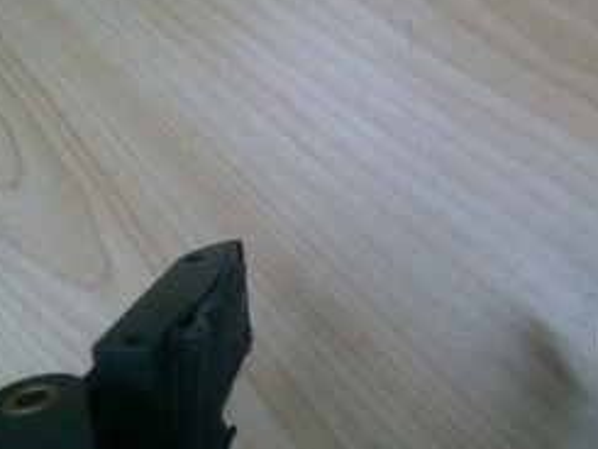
The point at (391, 162) appears at a camera distance of 13.2 centimetres.
From the lens, the point at (474, 86) is about 13.7 centimetres away.
Ranking the point at (28, 132) and the point at (259, 359) by depth, the farther comes out as the point at (28, 132).
